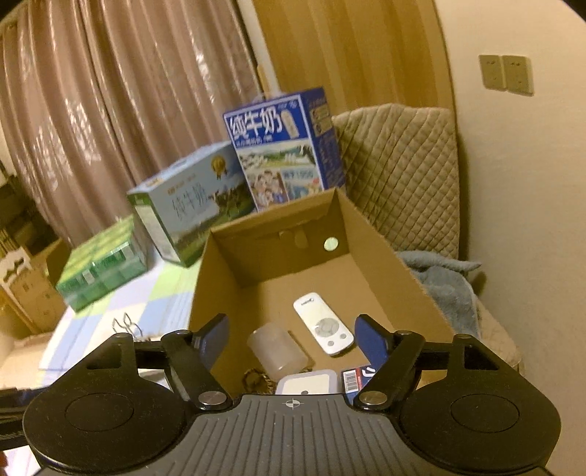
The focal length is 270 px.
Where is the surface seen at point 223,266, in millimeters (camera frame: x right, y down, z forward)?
(-108, 20, 427)

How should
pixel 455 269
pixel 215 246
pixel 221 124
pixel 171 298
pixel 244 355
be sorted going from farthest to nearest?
pixel 221 124 → pixel 455 269 → pixel 171 298 → pixel 215 246 → pixel 244 355

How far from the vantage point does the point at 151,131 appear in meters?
1.264

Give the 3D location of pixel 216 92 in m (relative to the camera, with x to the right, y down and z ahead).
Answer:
(-0.388, -0.827, 1.196)

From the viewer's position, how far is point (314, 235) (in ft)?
1.471

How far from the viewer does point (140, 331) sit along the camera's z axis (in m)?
0.457

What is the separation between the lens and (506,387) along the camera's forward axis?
5.0 centimetres

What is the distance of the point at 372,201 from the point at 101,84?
4.952 feet

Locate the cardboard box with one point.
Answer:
(379, 268)

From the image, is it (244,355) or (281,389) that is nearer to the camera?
(281,389)

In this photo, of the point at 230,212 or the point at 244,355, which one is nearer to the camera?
the point at 244,355

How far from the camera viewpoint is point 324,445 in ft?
0.143

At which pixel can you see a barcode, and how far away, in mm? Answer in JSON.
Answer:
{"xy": [351, 381], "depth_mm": 254}

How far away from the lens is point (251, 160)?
0.605 meters

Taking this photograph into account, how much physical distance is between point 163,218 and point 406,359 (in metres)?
0.553

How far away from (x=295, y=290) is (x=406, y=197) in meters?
0.441

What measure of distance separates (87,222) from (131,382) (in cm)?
196.6

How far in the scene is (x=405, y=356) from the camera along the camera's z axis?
0.076m

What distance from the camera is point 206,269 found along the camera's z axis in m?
0.350
